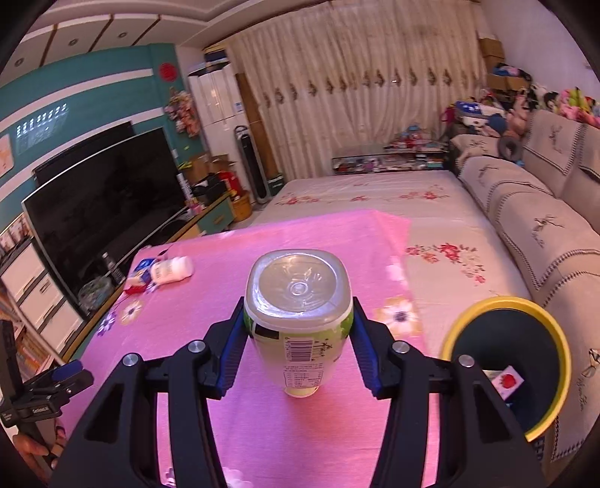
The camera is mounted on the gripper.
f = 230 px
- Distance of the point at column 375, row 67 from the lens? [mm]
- 1842 mm
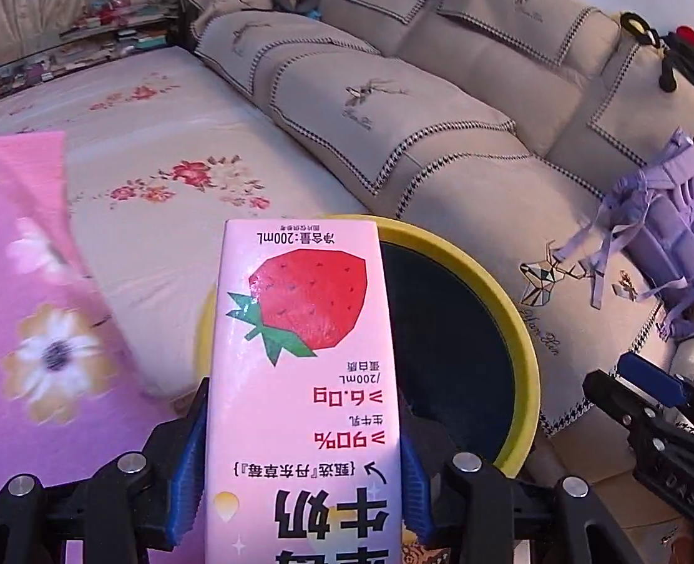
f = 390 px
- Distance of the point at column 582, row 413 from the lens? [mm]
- 589 mm
